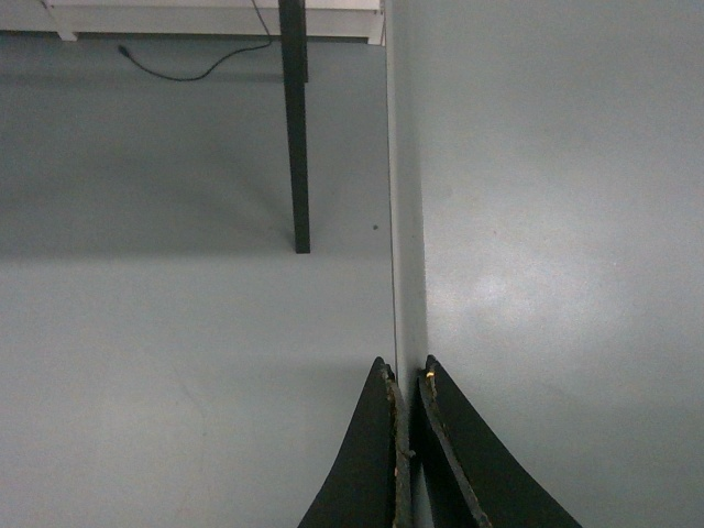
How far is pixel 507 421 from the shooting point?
106mm

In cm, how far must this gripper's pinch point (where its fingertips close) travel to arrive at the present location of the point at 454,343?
1.7

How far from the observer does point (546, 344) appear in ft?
0.359

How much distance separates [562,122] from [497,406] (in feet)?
0.270

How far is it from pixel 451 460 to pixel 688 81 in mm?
143

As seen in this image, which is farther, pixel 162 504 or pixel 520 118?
pixel 162 504

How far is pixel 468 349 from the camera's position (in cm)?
10.8

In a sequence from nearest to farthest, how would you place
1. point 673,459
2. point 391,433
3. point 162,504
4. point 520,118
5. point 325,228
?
point 391,433 < point 673,459 < point 520,118 < point 162,504 < point 325,228

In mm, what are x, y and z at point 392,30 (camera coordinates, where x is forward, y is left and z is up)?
(129, -9, 71)

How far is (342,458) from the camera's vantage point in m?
0.067

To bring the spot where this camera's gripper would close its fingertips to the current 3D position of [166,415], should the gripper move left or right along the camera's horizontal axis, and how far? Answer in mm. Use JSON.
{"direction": "left", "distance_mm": 404}

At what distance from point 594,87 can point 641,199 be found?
3.7cm

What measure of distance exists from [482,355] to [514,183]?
4.8 centimetres

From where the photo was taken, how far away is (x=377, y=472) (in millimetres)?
65

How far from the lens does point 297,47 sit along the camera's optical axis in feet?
2.299

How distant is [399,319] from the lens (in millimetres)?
88

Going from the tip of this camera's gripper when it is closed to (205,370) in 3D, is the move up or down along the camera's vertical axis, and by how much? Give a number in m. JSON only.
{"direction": "down", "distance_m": 0.183}

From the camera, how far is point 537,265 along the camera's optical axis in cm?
11.4

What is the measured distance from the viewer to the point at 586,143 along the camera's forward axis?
0.416 ft

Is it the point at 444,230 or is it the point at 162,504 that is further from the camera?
the point at 162,504

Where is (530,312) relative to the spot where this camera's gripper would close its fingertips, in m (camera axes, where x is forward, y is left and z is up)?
(0.011, -0.033, 0.013)

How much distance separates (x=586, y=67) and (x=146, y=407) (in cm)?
98.5

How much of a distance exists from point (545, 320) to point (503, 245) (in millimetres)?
21

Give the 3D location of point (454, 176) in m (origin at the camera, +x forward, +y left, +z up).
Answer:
(0.121, -0.025, 0.026)

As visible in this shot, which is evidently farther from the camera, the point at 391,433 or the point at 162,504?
the point at 162,504

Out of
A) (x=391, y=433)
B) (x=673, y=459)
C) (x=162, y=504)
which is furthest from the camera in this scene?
(x=162, y=504)

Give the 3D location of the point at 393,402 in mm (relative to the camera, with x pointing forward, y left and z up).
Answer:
(82, -6, -24)
